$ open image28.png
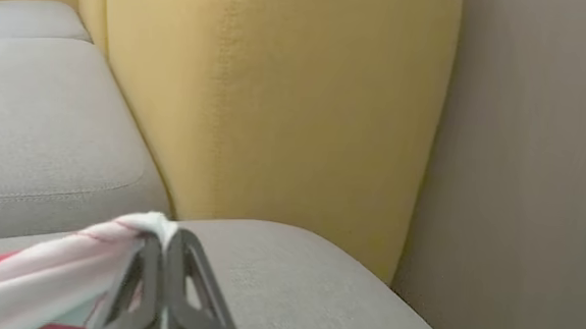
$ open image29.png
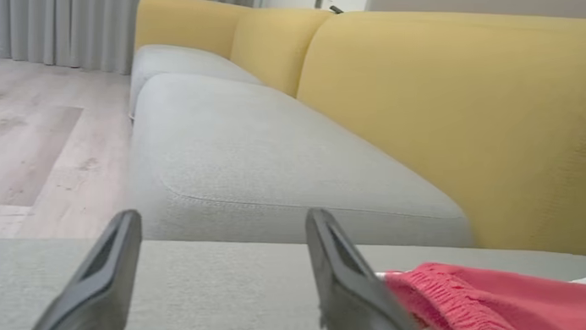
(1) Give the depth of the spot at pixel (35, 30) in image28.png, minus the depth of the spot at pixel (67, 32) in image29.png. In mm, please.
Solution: -1552 mm.
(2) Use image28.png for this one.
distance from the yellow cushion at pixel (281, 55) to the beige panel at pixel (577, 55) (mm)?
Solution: 278 mm.
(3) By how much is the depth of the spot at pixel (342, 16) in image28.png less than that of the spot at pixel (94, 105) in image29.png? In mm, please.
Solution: 1629 mm.
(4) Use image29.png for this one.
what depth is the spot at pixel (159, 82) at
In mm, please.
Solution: 1306 mm.
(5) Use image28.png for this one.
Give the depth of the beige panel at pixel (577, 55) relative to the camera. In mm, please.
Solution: 562 mm.
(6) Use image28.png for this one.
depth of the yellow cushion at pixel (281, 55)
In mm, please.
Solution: 557 mm.
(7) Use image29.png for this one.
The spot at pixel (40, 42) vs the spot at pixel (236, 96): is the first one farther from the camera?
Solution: Yes.
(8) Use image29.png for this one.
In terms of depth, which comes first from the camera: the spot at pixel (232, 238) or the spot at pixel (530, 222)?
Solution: The spot at pixel (232, 238).
